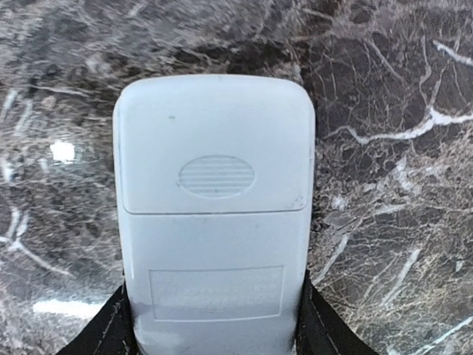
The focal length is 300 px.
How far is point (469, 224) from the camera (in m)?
0.145
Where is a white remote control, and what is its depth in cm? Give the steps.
Pixel: (214, 148)
Edges: (118, 215), (310, 215)
Apparent span = 310 - 118 = 192 px
Actual span ≈ 5.1 cm
Distance = focal length * actual span / apparent span = 300 * 5.1 / 192 = 8.0 cm
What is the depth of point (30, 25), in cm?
15.7
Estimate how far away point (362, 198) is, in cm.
14.9
